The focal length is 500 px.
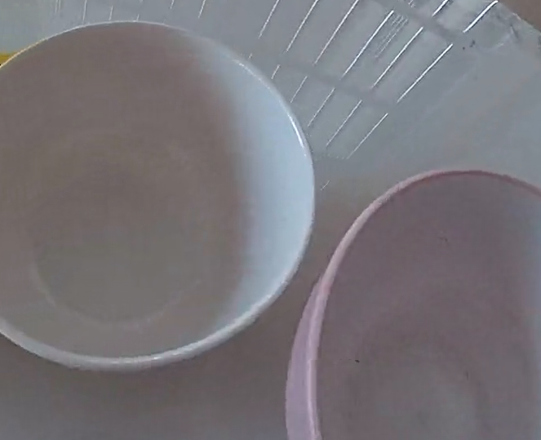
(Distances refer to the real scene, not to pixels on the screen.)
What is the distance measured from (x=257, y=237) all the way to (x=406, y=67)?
18.9 cm

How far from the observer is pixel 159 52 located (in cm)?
16.6

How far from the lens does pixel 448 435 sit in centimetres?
17.5

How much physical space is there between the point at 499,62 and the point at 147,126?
11.15 inches

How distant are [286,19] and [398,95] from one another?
8.0cm

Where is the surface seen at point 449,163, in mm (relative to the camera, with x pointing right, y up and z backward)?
(99, 34, -271)

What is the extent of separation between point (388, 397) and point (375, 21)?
0.241 m

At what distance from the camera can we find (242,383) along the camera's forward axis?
7.12 inches

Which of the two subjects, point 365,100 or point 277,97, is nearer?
point 277,97

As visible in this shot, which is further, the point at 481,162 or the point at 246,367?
the point at 481,162

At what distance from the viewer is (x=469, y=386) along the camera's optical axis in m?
0.182

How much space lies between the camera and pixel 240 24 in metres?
0.267

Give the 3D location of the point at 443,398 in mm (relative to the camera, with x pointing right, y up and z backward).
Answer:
(68, -70, -181)

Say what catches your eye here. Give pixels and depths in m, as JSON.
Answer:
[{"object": "plain white bowl", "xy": [122, 193], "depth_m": 0.199}, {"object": "wide pink-rimmed bowl", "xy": [465, 405], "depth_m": 0.179}]

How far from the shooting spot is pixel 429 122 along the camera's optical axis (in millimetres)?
281

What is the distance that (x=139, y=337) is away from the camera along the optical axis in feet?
0.566

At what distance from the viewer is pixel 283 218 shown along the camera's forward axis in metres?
0.153
